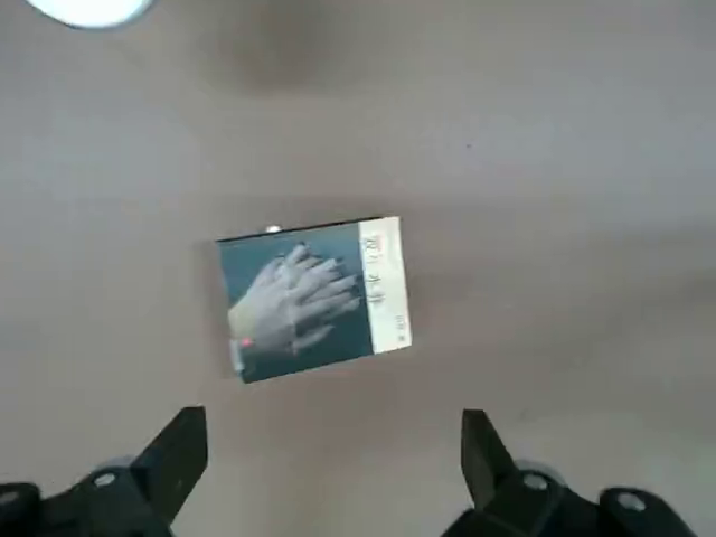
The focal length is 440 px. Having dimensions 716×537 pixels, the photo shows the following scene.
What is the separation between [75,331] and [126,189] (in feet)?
0.540

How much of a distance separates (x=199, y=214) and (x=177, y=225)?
0.027m

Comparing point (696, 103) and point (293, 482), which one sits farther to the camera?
point (696, 103)

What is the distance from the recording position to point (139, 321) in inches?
18.93

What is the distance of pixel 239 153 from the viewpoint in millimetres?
473

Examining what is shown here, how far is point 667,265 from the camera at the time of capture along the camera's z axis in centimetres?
64.8

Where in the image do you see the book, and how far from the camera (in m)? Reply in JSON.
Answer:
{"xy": [313, 299], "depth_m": 0.500}

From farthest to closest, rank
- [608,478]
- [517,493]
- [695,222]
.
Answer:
[608,478] > [695,222] > [517,493]

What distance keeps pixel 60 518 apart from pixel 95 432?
18.88 inches

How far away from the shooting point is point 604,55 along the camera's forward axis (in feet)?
1.825

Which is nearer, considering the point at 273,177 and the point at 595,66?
the point at 273,177

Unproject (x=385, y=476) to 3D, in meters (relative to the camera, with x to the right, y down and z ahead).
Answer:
(0.035, 0.279, 0.598)

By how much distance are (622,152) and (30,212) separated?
2.357 ft

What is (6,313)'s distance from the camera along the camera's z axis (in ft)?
1.465

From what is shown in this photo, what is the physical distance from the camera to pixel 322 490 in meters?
0.579

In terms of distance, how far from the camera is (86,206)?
446mm

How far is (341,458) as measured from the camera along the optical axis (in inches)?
22.69

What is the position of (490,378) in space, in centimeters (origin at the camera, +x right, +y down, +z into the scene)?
(18.4, 14.6, 60.9)
